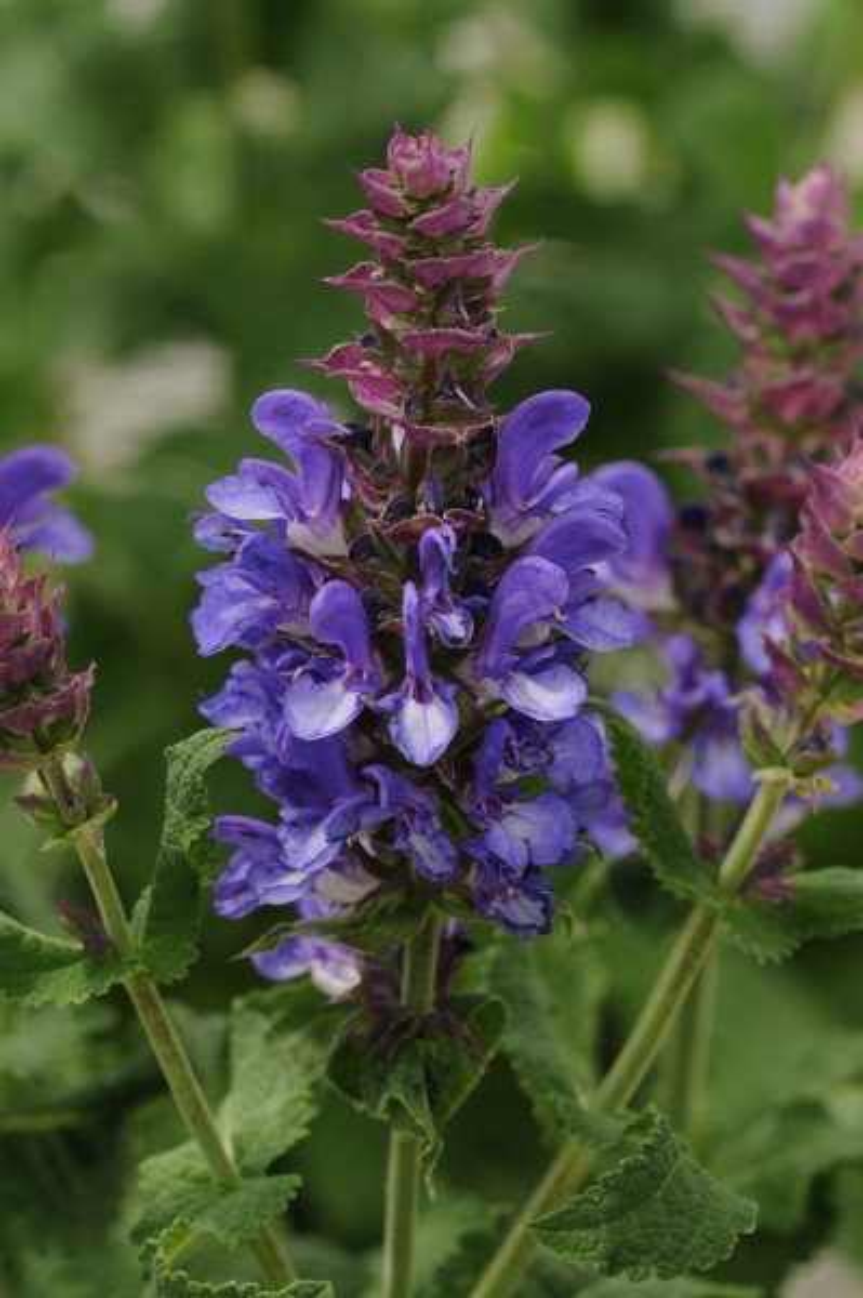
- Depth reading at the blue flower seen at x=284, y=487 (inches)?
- Around 10.0 inches.
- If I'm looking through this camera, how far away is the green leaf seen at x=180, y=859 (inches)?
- 10.1 inches, roughly.
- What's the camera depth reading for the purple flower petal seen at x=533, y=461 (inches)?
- Depth: 9.9 inches.
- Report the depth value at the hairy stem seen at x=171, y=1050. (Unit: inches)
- 10.3 inches from the camera.
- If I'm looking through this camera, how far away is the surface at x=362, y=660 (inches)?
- It's roughly 9.5 inches from the lens.
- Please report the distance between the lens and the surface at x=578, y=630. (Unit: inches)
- Maybe 9.7 inches.
